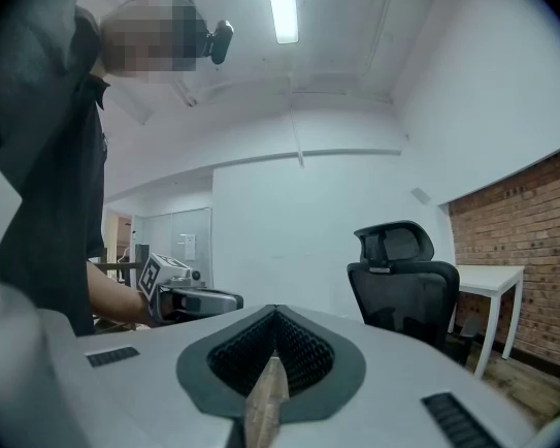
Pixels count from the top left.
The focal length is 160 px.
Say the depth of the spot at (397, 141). 1.60 meters
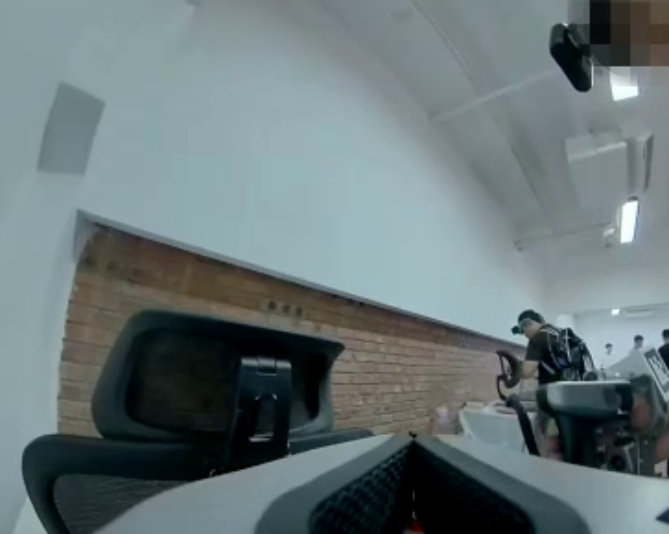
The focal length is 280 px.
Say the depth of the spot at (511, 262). 2.97 meters
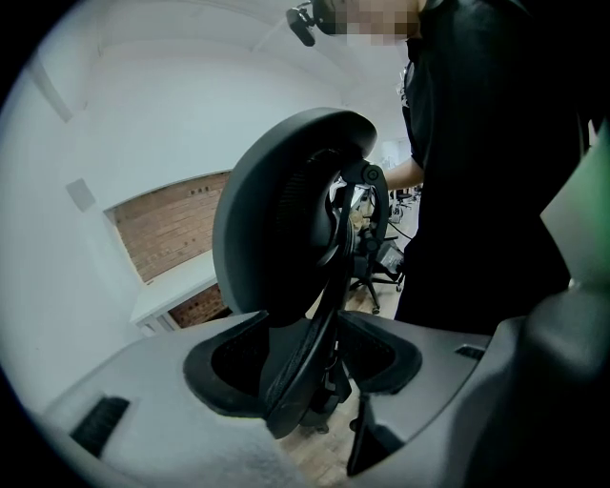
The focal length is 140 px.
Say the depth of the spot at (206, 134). 0.96 meters
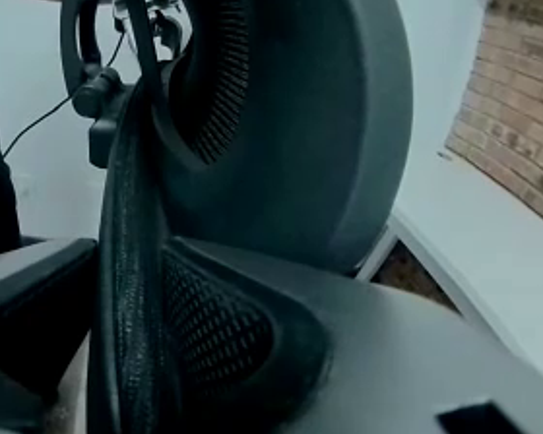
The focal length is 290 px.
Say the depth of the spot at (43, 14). 0.51 meters
